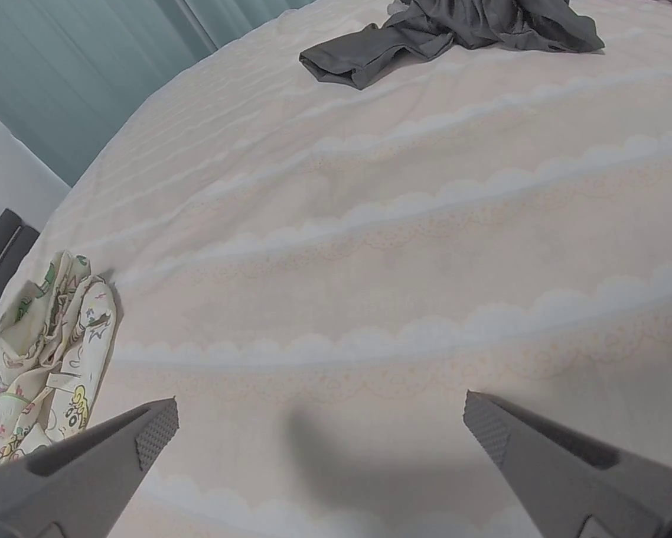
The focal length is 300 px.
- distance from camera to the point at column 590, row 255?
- 4.5 inches
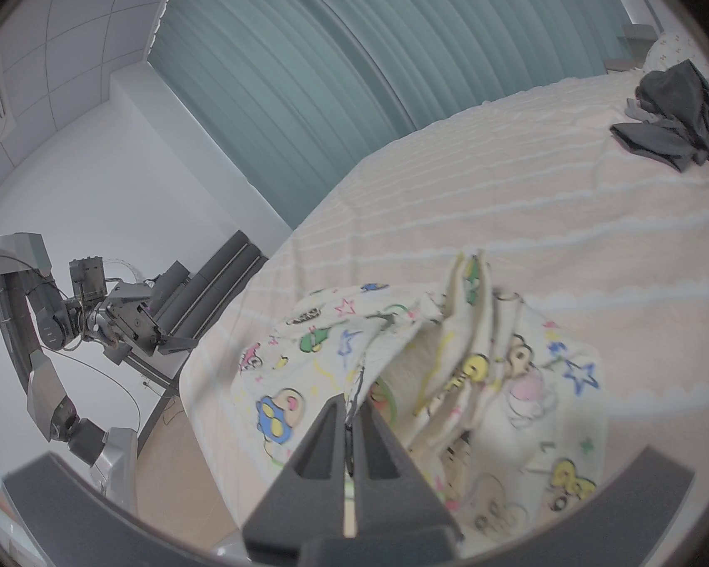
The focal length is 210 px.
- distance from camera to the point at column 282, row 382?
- 5.6 inches
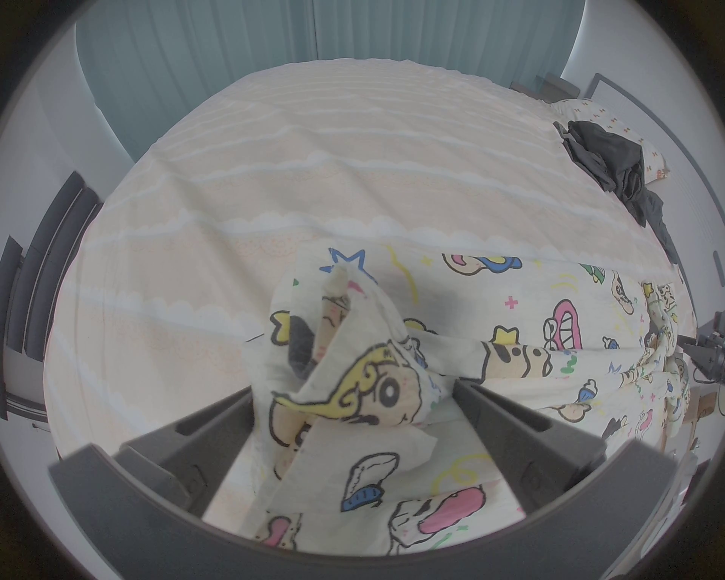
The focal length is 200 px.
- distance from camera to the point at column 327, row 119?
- 7.8 inches
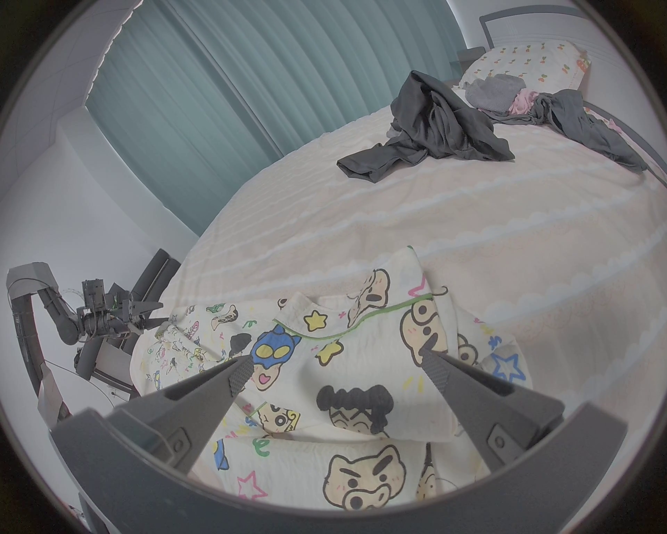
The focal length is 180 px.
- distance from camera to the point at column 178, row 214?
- 69.6 inches
